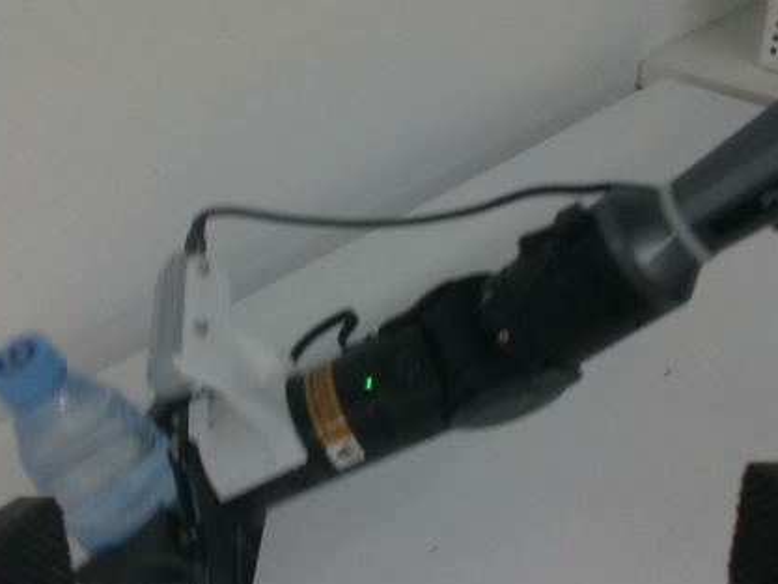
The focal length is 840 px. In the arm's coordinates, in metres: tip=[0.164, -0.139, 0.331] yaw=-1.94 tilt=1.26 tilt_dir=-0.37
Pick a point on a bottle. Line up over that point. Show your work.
Bottle: pixel (88, 448)
Spot straight below the gripper: below the image
Offset right in the image: about -0.128 m
Offset up in the image: about 0.187 m
Image right, in the arm's axes = (cos(yaw), sin(yaw)) = (cos(-1.94), sin(-1.94)) = (-0.361, -0.933)
Image up, in the arm's axes = (-sin(yaw), cos(yaw)) = (0.933, -0.361)
Move = offset right * image right + offset up * image up = -0.128 * (-0.361, -0.933) + 0.187 * (0.933, -0.361) = (0.221, 0.052) m
New position = tip + move = (0.164, -0.139) + (0.221, 0.052) = (0.385, -0.087) m
Length of the move = sqrt(0.221^2 + 0.052^2) = 0.227 m
Lined up to begin with (within 0.02 m)? 0.227 >= 0.02, so no
